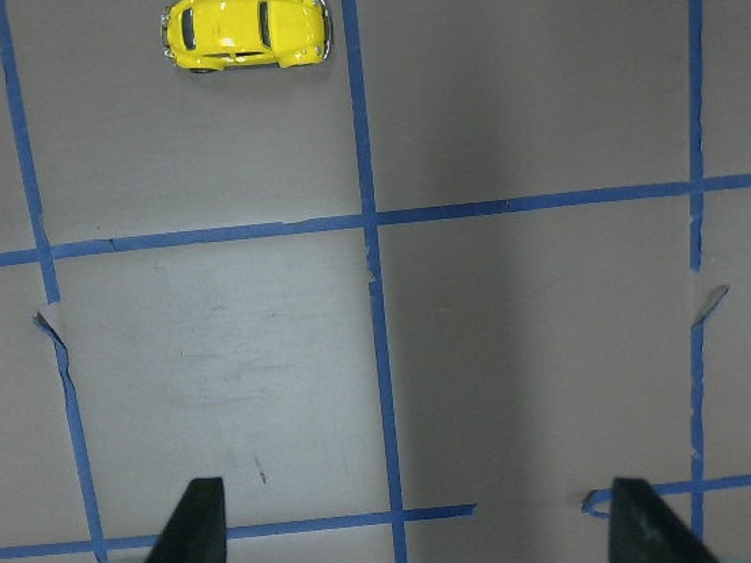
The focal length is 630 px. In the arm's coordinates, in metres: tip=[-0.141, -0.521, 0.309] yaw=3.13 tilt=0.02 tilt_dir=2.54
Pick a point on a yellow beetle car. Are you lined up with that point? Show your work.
Yellow beetle car: pixel (211, 34)
Spot straight below the gripper: (377, 291)
Offset right in the picture ≈ -0.106 m
Offset up in the picture ≈ 0.180 m
Picture right, in the arm's axes = (cos(yaw), sin(yaw)) = (cos(3.13), sin(3.13)) = (-1.000, 0.012)
Picture up, in the arm's axes = (-sin(yaw), cos(yaw)) = (-0.012, -1.000)
Move = offset right · picture right + offset up · picture up = -0.106 · (-1.000, 0.012) + 0.180 · (-0.012, -1.000) = (0.104, -0.181) m
Goal = tip + move = (-0.141, -0.521) + (0.104, -0.181) = (-0.037, -0.702) m
Distance to move = √(0.104² + (-0.181)²) = 0.209 m
Lined up (within 0.02 m)? 0.209 ≥ 0.02, so no
